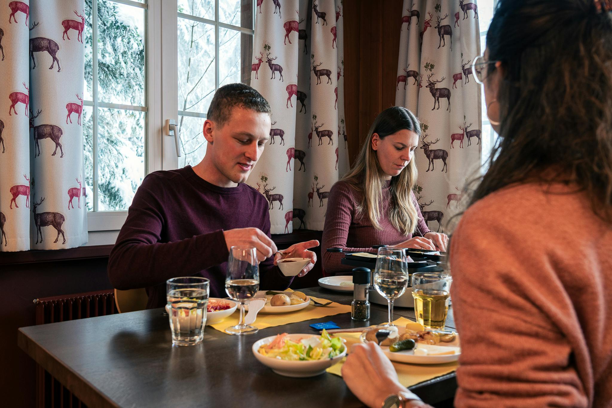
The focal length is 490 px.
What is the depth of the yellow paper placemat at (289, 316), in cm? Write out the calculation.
Edge pixels: (211, 326), (338, 302)
Actual size ~ 34.9 cm
Size in pixels = sqrt((338 - 211)**2 + (326 - 302)**2) = 129 px
Distance = focal length * actual size / size in pixels = 490 * 34.9 / 129 = 132.6 cm
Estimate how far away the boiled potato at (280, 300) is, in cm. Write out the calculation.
Edge pixels: (270, 300), (290, 300)
Actual size ~ 5.6 cm
Size in pixels = 290 - 270 = 20 px
Distance = focal length * actual size / size in pixels = 490 * 5.6 / 20 = 137.2 cm
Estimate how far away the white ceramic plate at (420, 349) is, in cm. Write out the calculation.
Edge pixels: (387, 357), (460, 348)
Actual size ~ 14.5 cm
Size in pixels = sqrt((460 - 387)**2 + (357 - 348)**2) = 74 px
Distance = focal length * actual size / size in pixels = 490 * 14.5 / 74 = 96.0 cm
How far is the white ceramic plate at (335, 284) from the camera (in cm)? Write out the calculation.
Edge pixels: (318, 283), (353, 283)
Actual size ~ 12.5 cm
Size in pixels = 353 - 318 = 35 px
Distance = focal length * actual size / size in pixels = 490 * 12.5 / 35 = 175.0 cm
